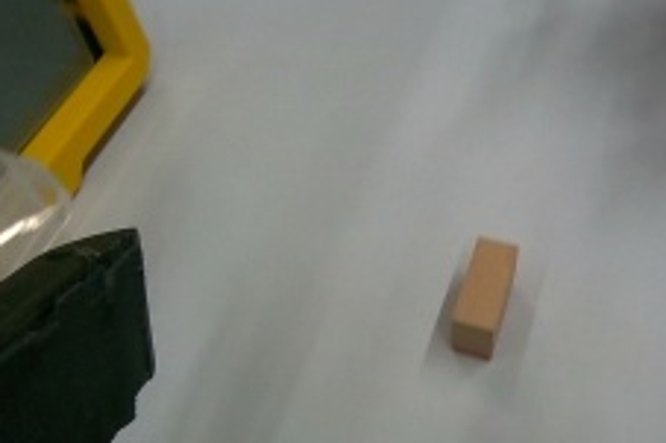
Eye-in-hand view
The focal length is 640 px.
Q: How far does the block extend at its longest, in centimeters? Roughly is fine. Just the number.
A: 4
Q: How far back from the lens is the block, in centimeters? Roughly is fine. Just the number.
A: 22
